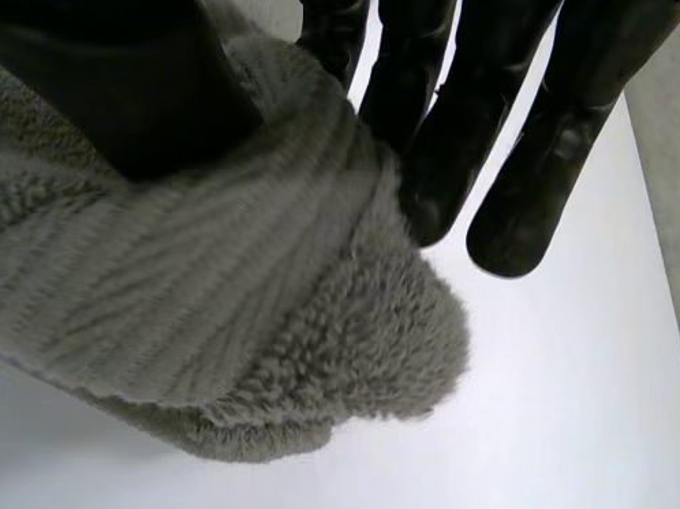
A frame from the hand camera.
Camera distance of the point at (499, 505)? 0.319m
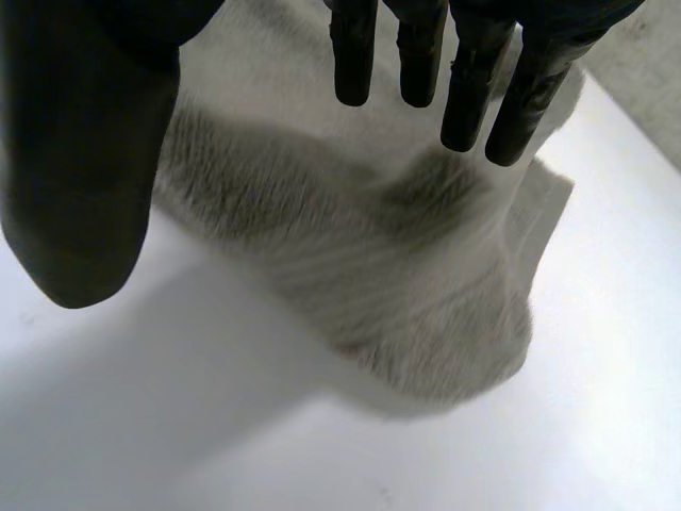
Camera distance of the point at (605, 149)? 0.459m
